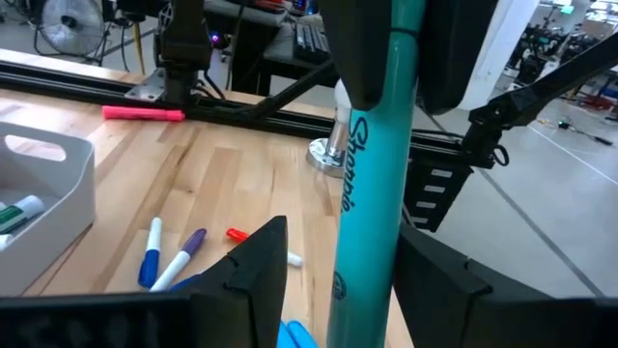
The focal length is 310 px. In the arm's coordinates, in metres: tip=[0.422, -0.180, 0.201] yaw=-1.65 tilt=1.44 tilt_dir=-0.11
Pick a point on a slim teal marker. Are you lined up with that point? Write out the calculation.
Slim teal marker: at (371, 165)
Spot straight below the gripper: (340, 231)
Gap right in the picture ≈ -0.003 m
Gap up in the picture ≈ -0.012 m (measured in the arm's xy plane; from this camera angle, the point appears above the landing spot)
Picture right, in the arm's axes = (cos(yaw), sin(yaw)) = (cos(-1.65), sin(-1.65)) = (-0.079, -0.997)
Picture up, in the arm's axes = (-sin(yaw), cos(yaw)) = (0.997, -0.079)
Move = gap right × picture right + gap up × picture up = -0.003 × (-0.079, -0.997) + (-0.012) × (0.997, -0.079) = (-0.012, 0.004) m
Goal = tip + move = (0.422, -0.180) + (-0.012, 0.004) = (0.410, -0.176) m
Distance to move = √((-0.012)² + 0.004²) = 0.013 m
Lined up (within 0.02 m)? 0.013 < 0.02, so yes
